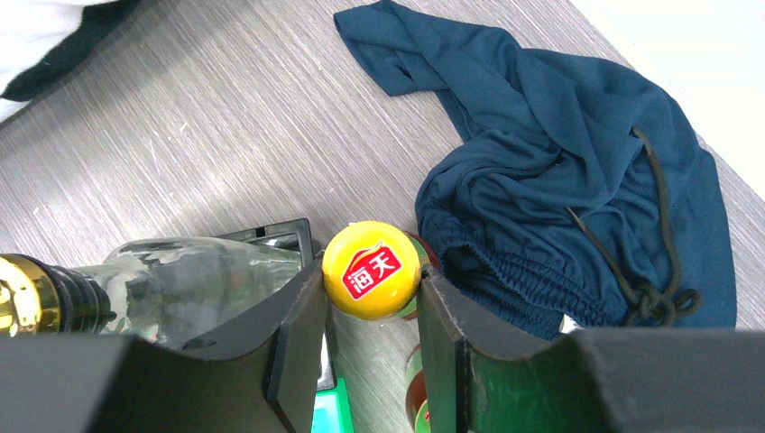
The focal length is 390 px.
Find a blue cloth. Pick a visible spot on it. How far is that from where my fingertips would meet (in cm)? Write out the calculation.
Where the fingertips would meet: pixel (369, 268), depth ~ 14.9 cm
Blue cloth: pixel (559, 179), depth ~ 28.8 cm
Ahead = object depth - fingertip depth = 28.8 - 14.9 = 13.9 cm
Right of the fingertips ~ 13.8 cm
Down from the fingertips ~ -4.9 cm
Total distance = sqrt(ahead**2 + right**2 + down**2) = sqrt(13.9**2 + 13.8**2 + (-4.9)**2) = 20.2 cm
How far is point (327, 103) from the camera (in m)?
0.372
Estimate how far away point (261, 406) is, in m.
0.063
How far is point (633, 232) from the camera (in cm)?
31.1
